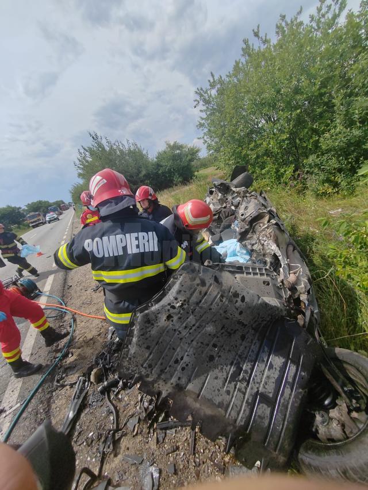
Please compare the firefighter trousers at (22, 265) and the red firefighter helmet at (108, 186) and say which is nearer to the camera.

The red firefighter helmet

Please compare the black plastic debris at (223, 357) and the firefighter in red helmet at (122, 250) and say which is nearer to the camera.

The black plastic debris

Please compare the point at (220, 381) and the firefighter boot at (23, 368) and say which is nearer to the camera.

The point at (220, 381)

Please compare the point at (310, 104) and the point at (188, 399) and say which is nearer to the camera.

The point at (188, 399)

